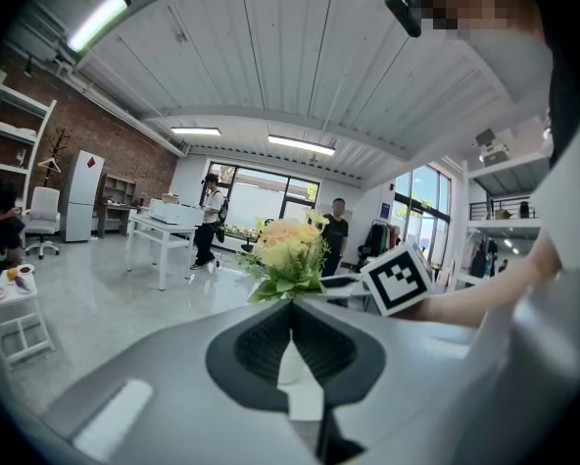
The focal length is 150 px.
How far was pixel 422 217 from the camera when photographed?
4270mm

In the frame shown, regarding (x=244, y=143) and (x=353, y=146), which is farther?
(x=244, y=143)

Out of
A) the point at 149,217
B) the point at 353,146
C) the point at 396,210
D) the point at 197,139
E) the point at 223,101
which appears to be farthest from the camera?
the point at 396,210

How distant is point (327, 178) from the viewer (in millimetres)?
3922

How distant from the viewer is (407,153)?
6.742 feet

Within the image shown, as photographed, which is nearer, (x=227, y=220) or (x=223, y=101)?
(x=223, y=101)

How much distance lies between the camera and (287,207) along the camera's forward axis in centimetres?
420.3

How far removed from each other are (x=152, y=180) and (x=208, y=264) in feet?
10.077

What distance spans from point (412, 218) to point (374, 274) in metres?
5.865

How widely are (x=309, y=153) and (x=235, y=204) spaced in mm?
2499

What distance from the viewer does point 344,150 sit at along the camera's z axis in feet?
9.007

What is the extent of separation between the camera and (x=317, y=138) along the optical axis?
2.568m

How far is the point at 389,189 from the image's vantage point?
404.4 centimetres

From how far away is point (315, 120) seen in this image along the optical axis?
6.545ft

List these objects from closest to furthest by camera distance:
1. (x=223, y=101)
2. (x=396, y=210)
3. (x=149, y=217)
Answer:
(x=149, y=217) → (x=223, y=101) → (x=396, y=210)

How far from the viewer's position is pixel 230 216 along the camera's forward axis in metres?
4.157

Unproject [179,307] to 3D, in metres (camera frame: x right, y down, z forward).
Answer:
(-1.178, 0.822, 1.282)

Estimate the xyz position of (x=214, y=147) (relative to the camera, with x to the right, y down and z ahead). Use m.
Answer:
(-2.247, -2.500, 3.691)

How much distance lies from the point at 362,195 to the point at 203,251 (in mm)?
4270

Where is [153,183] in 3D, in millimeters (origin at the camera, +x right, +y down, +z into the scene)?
(-3868, -1338, 3148)

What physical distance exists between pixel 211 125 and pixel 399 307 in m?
3.883

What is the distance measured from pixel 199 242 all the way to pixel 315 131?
276.6 cm

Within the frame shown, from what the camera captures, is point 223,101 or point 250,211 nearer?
point 223,101
